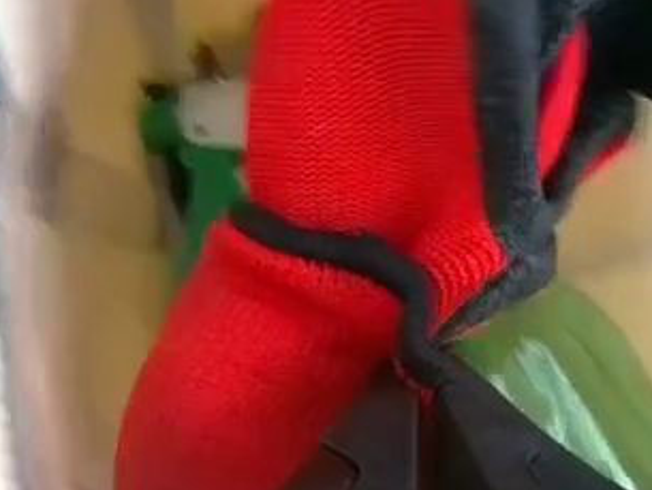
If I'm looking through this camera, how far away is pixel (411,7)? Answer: roughly 9.2 cm
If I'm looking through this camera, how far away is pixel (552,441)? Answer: roughly 7.5 cm
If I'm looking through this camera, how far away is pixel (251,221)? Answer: roughly 10.2 cm
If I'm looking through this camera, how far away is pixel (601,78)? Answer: roughly 12.2 cm
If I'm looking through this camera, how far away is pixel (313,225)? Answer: roughly 9.9 cm
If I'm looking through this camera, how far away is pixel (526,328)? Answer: roughly 15.0 cm
